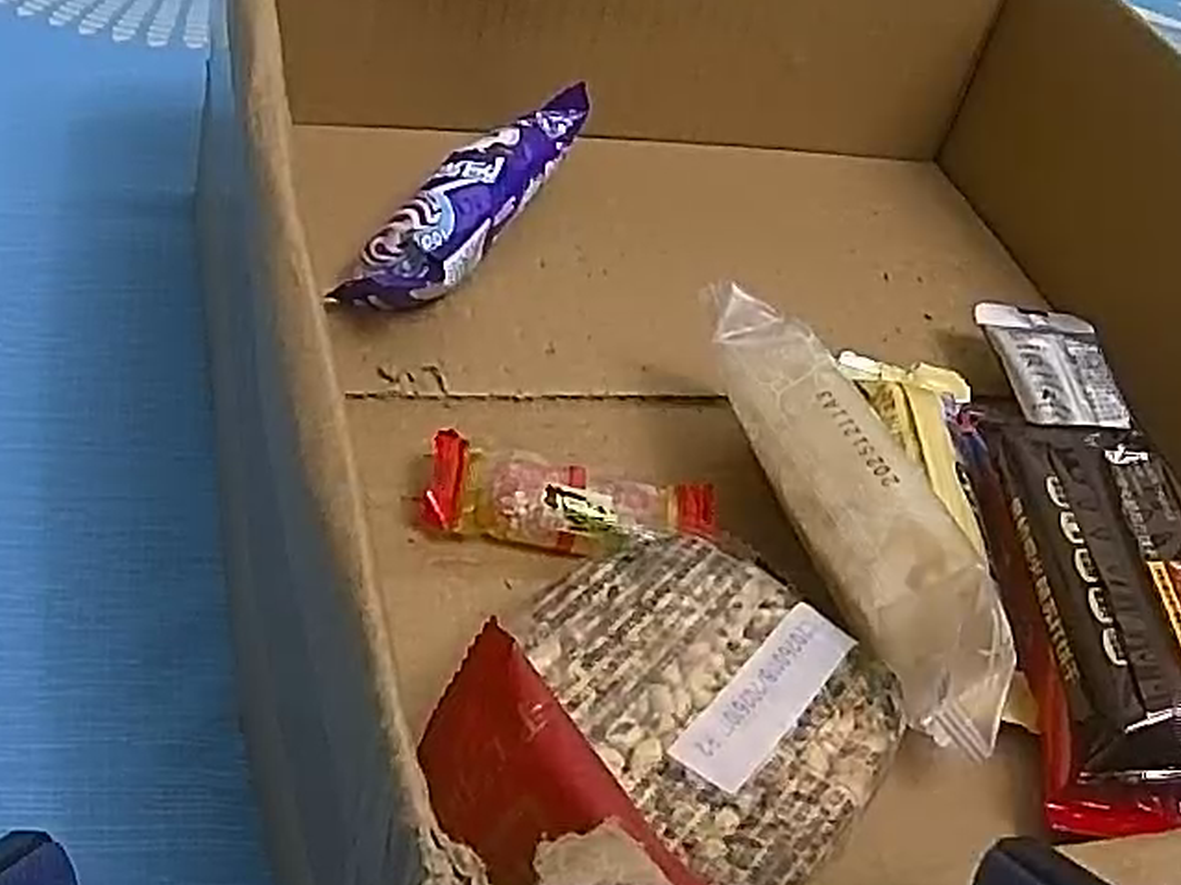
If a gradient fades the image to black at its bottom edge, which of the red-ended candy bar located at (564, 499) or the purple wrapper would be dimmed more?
The red-ended candy bar
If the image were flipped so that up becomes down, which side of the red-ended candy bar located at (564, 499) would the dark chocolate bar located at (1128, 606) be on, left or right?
Right
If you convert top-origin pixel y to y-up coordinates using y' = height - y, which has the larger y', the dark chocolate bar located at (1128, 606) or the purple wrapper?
The purple wrapper
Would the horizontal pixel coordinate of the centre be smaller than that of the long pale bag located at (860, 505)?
Yes
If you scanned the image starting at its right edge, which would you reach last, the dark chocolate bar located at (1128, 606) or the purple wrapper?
The purple wrapper
